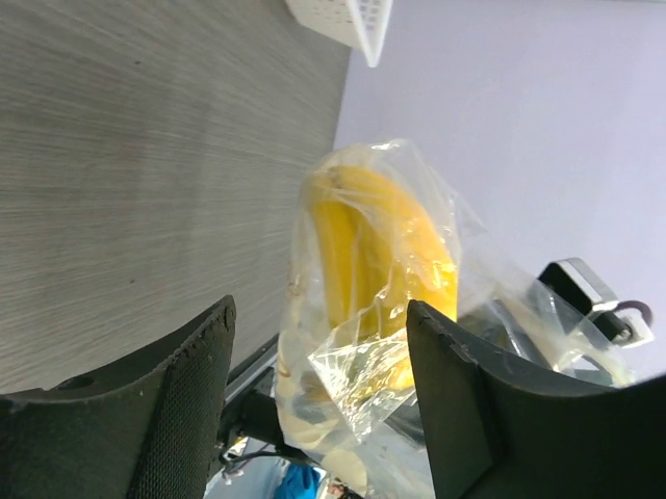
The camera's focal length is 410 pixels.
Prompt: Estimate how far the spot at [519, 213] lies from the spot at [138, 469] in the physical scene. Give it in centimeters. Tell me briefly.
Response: That's roughly 80.1 cm.

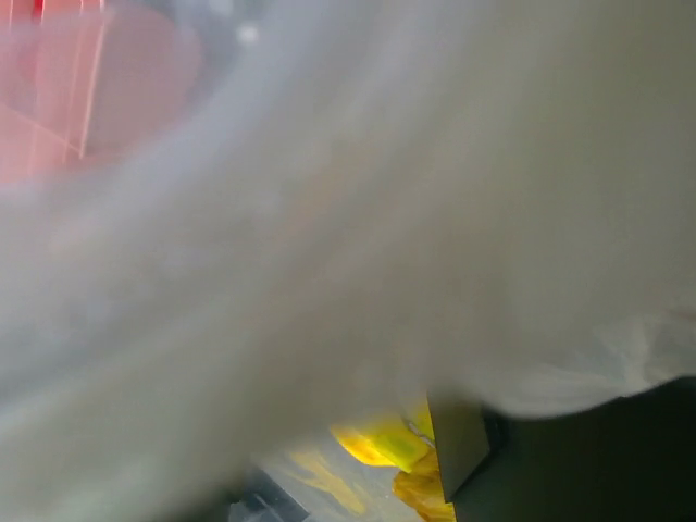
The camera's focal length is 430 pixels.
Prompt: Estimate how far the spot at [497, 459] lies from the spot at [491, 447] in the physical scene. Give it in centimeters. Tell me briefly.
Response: That's roughly 0.3 cm.

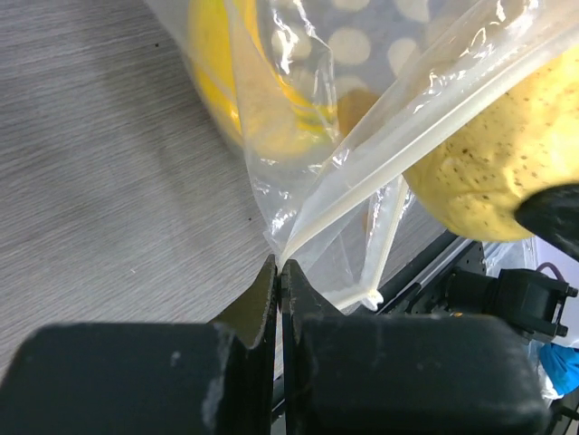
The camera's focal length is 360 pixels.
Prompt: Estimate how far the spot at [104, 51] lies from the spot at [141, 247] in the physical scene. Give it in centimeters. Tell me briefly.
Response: That's roughly 14.4 cm.

